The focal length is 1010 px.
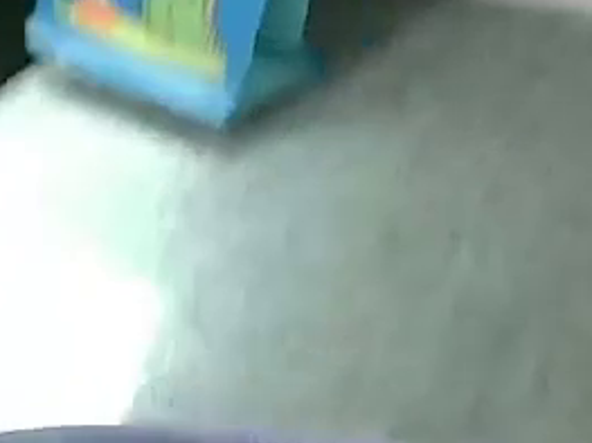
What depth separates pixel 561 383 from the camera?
0.365 m

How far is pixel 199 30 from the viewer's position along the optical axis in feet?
1.780

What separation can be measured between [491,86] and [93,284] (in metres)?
0.218

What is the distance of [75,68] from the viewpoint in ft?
2.117

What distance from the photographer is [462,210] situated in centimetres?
45.0

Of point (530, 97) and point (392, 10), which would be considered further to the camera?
point (392, 10)

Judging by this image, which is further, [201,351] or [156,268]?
[156,268]

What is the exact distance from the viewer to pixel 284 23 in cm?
53.0

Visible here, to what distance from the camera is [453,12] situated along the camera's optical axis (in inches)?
22.51

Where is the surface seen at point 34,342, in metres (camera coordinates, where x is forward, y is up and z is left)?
(0.458, -0.055, 0.120)

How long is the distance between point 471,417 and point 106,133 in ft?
0.976

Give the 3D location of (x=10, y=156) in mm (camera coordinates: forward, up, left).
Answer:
(589, 38, 165)

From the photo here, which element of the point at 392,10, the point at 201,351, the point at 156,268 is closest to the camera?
the point at 201,351

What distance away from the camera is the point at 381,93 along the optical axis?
534 mm

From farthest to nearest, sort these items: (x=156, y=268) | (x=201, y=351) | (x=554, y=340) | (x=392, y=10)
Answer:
(x=392, y=10)
(x=156, y=268)
(x=201, y=351)
(x=554, y=340)

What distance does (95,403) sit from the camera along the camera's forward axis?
41.9 cm

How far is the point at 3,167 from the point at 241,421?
0.264 meters

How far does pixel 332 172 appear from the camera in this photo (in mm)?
495

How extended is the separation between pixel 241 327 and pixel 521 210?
0.424ft

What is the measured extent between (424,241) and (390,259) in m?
0.017

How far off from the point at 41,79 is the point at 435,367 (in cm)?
36.9

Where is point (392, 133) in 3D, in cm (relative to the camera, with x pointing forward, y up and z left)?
(50.4, 4.3, -4.7)
